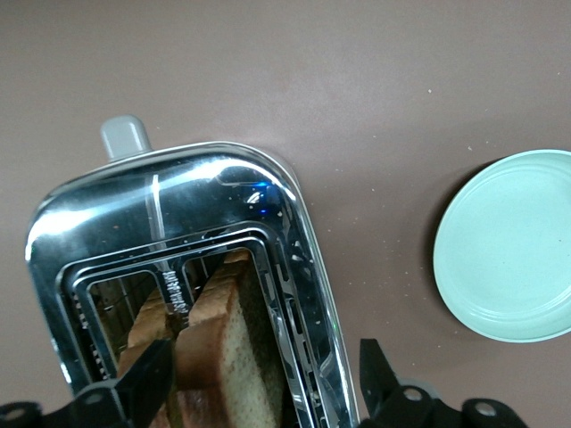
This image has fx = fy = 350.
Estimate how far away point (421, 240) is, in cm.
36.3
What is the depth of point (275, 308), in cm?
18.2
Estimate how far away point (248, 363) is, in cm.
17.9
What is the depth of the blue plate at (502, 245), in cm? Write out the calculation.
Physical size ≈ 18.9 cm
Opposite edges: (502, 160), (502, 340)
Size in pixels = 340 - 160 = 180 px
Distance = focal length · physical size / size in pixels = 350 · 18.9 / 180 = 36.7 cm
